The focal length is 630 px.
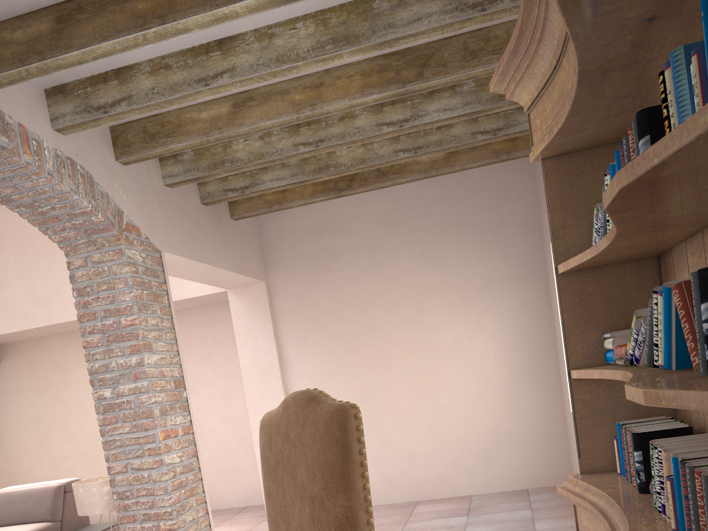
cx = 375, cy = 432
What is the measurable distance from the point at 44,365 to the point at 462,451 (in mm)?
4963

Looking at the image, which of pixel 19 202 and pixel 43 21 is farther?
pixel 19 202

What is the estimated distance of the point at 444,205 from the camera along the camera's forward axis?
5510mm

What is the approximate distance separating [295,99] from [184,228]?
1395mm

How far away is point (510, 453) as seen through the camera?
567 cm

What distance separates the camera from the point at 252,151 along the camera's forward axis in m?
4.05

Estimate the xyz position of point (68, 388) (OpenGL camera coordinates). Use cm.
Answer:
(-354, 51, -724)

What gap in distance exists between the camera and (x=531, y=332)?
5502 millimetres

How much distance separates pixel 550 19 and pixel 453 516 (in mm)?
4101

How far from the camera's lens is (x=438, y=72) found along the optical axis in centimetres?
327

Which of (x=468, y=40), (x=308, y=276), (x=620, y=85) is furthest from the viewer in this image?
(x=308, y=276)

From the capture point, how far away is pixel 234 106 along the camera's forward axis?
11.5ft

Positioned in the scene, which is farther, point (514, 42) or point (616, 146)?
point (616, 146)

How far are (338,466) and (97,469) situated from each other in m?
6.40

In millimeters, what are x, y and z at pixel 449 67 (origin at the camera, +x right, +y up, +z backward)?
(383, 1898, -3254)

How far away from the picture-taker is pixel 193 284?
6.06m

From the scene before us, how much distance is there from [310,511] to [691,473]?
108 cm

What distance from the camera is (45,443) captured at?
7386 millimetres

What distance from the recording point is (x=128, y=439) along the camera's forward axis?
381cm

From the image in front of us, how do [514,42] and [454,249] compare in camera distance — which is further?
[454,249]

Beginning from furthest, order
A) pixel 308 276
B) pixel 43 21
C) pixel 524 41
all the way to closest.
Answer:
pixel 308 276
pixel 43 21
pixel 524 41

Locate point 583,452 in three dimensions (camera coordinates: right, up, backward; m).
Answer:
(0.58, -0.05, -1.74)

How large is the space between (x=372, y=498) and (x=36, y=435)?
4254mm
